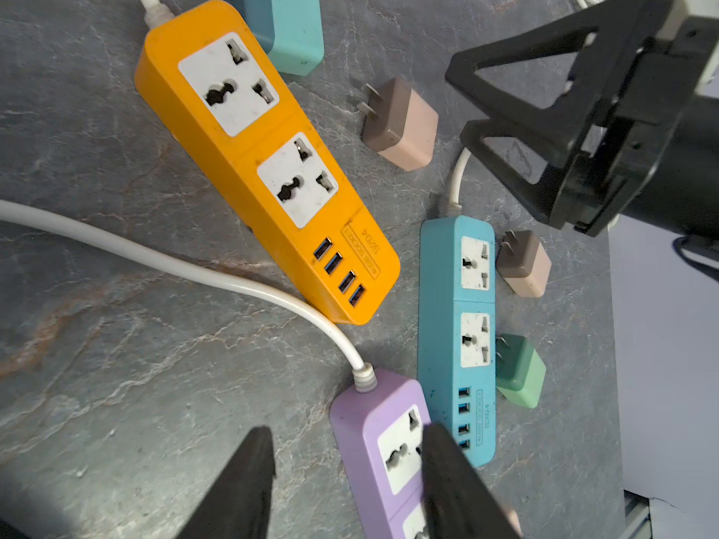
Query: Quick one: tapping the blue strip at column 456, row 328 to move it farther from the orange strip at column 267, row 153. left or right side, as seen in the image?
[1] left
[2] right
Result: 1
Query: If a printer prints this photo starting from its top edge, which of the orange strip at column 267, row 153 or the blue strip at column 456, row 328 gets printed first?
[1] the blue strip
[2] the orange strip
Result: 2
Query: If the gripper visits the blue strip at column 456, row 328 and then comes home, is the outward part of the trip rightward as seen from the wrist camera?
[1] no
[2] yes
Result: 2
